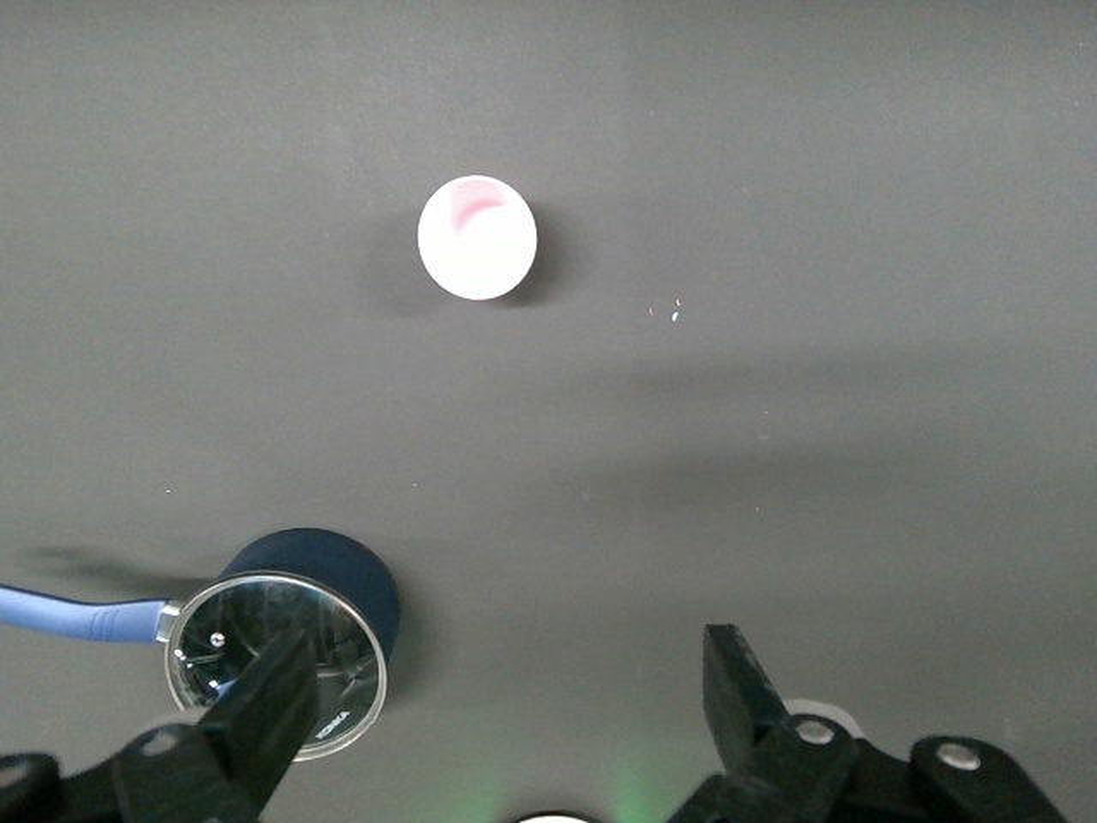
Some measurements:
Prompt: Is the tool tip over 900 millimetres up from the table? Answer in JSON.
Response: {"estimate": false}

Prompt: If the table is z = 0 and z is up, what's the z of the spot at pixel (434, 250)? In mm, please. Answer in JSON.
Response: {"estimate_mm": 54}

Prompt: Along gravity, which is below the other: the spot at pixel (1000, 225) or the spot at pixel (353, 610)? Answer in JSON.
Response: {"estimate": "spot at pixel (1000, 225)"}

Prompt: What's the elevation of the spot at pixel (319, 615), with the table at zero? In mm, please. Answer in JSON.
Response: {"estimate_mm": 64}

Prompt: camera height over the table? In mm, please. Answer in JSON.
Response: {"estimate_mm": 518}

